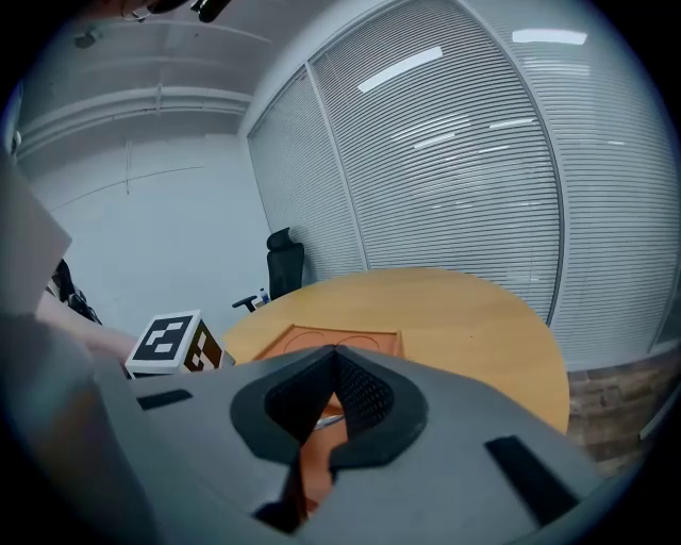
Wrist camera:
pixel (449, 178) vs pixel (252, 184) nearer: pixel (449, 178)
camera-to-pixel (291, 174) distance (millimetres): 1215
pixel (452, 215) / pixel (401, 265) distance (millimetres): 389
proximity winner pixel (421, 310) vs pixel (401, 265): pixel (421, 310)
